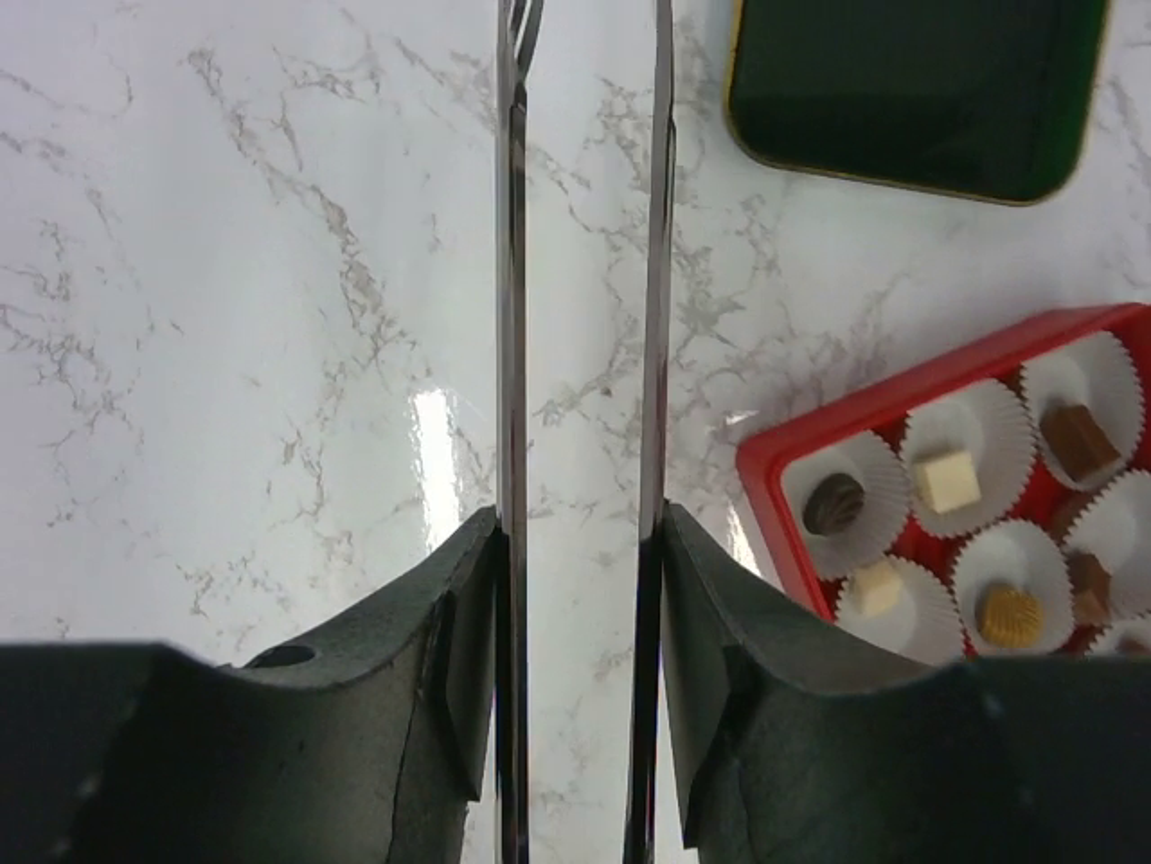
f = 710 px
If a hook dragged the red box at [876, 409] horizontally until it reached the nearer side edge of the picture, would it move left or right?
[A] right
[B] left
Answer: A
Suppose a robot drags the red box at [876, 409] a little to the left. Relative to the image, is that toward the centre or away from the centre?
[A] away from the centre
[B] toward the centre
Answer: B
